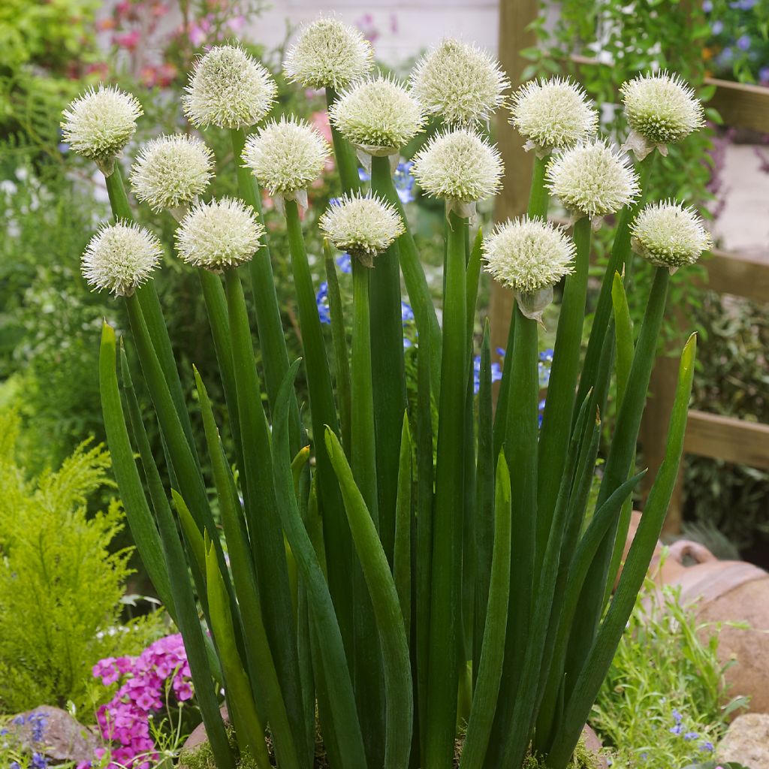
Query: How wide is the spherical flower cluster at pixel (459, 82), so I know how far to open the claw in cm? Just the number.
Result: 5.7
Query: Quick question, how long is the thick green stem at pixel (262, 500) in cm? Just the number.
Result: 29.2
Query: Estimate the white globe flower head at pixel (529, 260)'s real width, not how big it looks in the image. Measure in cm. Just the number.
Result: 5.8
